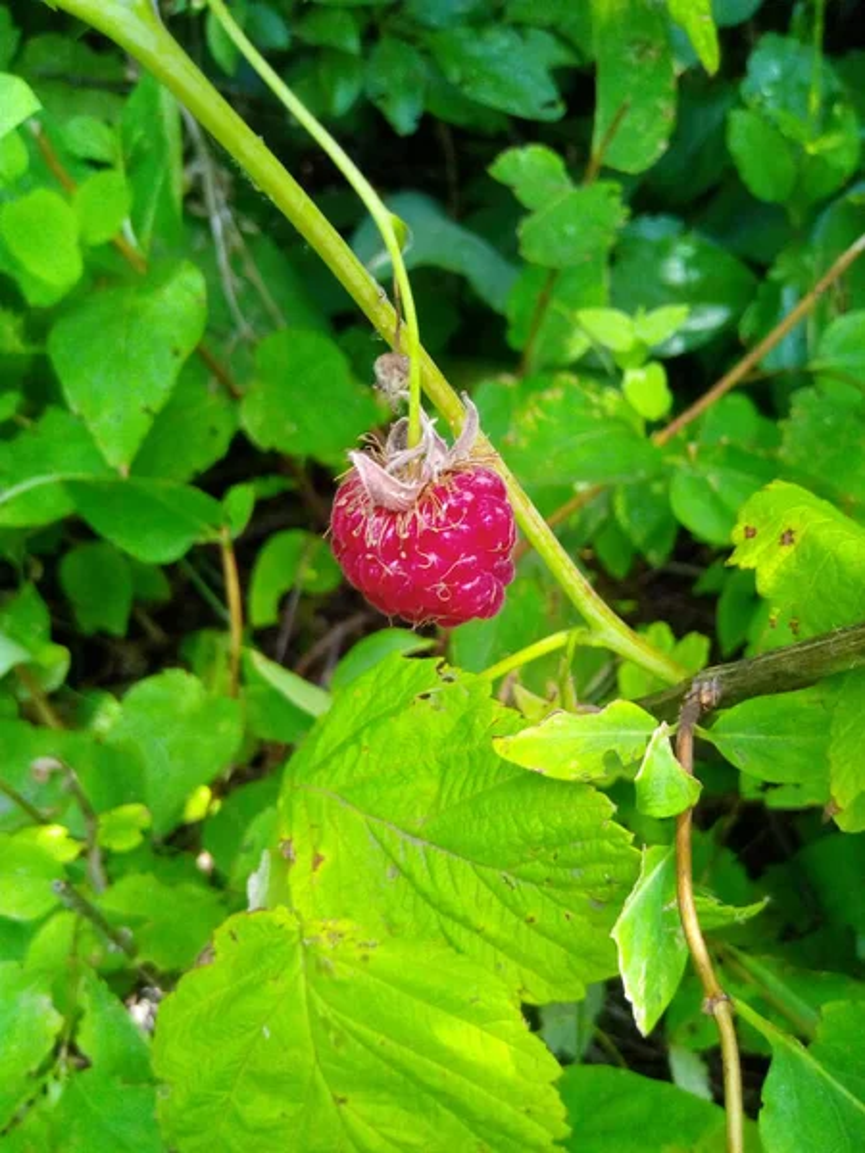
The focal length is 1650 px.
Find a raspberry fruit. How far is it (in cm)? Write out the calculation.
Position in the image: (425, 529)
Opposite edges: (391, 433), (462, 623)
Size in the image = √((462 − 391)² + (623 − 433)²) = 203 px
True size ≈ 1.9 cm
Depth = focal length × true size / size in the image = 1650 × 1.9 / 203 = 15.4 cm
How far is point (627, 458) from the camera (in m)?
0.20
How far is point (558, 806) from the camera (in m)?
0.16
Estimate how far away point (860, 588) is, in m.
0.15
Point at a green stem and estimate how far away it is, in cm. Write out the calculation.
Position in the image: (529, 654)
Opposite edges: (481, 677), (581, 629)
Size in the image = √((581 − 481)² + (677 − 629)²) = 111 px
True size ≈ 1.1 cm
Depth = focal length × true size / size in the image = 1650 × 1.1 / 111 = 16.4 cm
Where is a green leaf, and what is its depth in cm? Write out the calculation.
Position in the image: (450, 831)
Opposite edges: (308, 738), (612, 957)
Size in the image = √((612 − 308)² + (957 − 738)²) = 375 px
True size ≈ 3.6 cm
Depth = focal length × true size / size in the image = 1650 × 3.6 / 375 = 15.8 cm
